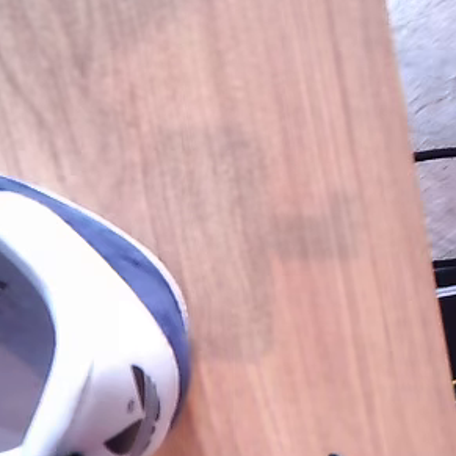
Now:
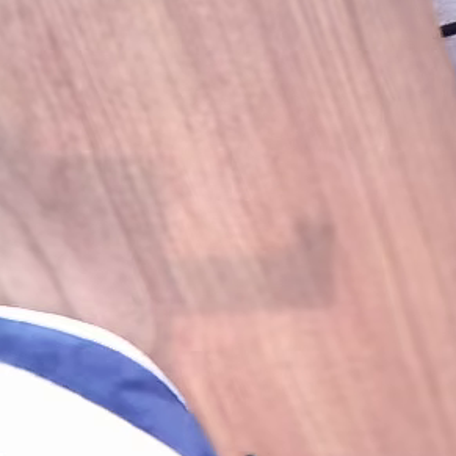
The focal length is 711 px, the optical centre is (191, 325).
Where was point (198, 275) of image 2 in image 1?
[203, 282]
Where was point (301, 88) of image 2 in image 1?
[302, 162]
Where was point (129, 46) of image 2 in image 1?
[185, 112]
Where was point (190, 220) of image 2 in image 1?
[205, 241]
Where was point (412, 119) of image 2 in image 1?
[380, 199]
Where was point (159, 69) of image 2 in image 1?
[202, 131]
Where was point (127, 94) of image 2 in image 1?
[177, 145]
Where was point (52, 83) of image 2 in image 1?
[127, 128]
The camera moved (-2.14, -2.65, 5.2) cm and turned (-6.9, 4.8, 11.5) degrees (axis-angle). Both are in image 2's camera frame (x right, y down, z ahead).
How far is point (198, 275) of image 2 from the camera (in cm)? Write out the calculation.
In image 1: (203, 282)
Lens distortion: small
Corrected for the turn = (203, 282) rotated by (6.9, -4.8, -11.5) degrees = (126, 200)
Shift in y = 200 - 275 = -75 px
Pixels from centre = 200 - 325 = -125 px
Depth = (focal length * move down - pixels from centre * move ahead) / shift = (711 * (-2.65) - (-125) * 5.2) / (-75) = (-1884.15 - (-650)) / (-75) = -1234.15 / (-75) = 16.5 cm
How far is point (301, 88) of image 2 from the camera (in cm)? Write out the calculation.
In image 1: (302, 162)
Lens distortion: small
Corrected for the turn = (302, 162) rotated by (6.9, -4.8, -11.5) degrees = (201, 57)
Shift in x = 201 - 301 = -100 px
Pixels from centre = 201 - 191 = 10 px
Depth = (focal length * move right - pixels from centre * move ahead) / shift = (711 * (-2.14) - 10 * 5.2) / (-100) = (-1521.54 - 52) / (-100) = -1573.54 / (-100) = 15.7 cm
